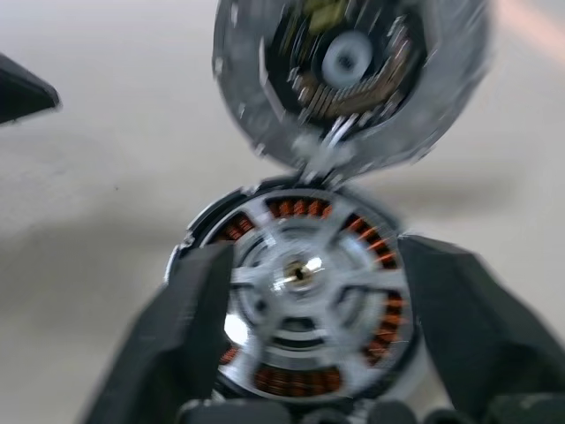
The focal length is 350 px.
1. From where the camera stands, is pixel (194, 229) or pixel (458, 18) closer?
Pixel (458, 18).
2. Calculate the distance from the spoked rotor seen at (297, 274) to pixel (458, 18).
0.097 meters.
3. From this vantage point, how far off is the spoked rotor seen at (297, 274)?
0.132 meters.
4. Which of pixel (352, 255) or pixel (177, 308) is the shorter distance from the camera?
Pixel (177, 308).
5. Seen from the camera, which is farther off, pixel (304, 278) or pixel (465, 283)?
Pixel (304, 278).
